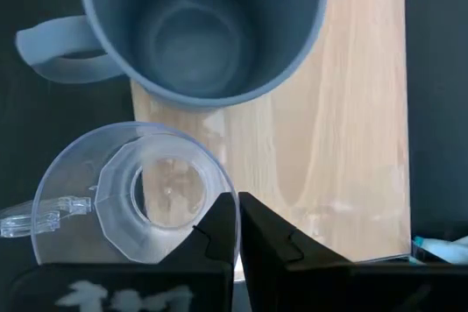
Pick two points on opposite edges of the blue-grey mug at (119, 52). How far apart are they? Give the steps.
Real size ~ 11.0 cm
Edge pixels: (18, 52), (308, 52)
Apparent size = 308 - 18 = 290 px
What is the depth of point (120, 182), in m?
0.160
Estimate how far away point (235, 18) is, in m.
0.179
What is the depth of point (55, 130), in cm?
22.5
